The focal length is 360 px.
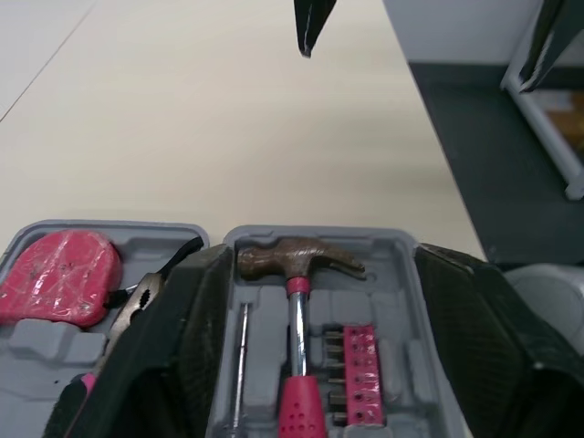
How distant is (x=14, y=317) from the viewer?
18.6cm

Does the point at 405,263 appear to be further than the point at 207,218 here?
No

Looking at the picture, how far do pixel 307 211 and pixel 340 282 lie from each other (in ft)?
0.217

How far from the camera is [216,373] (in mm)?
80

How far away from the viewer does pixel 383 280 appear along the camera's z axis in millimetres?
219

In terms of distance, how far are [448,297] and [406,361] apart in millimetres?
114

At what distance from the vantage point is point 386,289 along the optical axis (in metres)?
0.214

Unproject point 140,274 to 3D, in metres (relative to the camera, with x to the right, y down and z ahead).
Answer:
(-0.093, 0.031, 0.220)

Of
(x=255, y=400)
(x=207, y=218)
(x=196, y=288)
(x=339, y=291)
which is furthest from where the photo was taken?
(x=207, y=218)

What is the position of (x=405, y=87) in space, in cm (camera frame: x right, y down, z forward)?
(11.7, -14.0, 36.5)

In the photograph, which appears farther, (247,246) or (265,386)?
(247,246)

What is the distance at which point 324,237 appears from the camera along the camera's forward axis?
8.63 inches

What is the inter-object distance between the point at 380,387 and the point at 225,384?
74 mm

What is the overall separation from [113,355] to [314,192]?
22.1 cm

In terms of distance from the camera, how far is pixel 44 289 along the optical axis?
193 mm

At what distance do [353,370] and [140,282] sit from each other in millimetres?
125

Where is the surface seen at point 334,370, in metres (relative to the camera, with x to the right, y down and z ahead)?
(0.021, 0.074, 0.180)

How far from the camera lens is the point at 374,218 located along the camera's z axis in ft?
0.841

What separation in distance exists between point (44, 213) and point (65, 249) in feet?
0.227

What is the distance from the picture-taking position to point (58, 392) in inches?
6.79

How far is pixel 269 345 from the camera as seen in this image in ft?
0.592

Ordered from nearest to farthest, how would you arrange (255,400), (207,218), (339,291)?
(255,400), (339,291), (207,218)

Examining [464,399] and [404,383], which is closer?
[464,399]
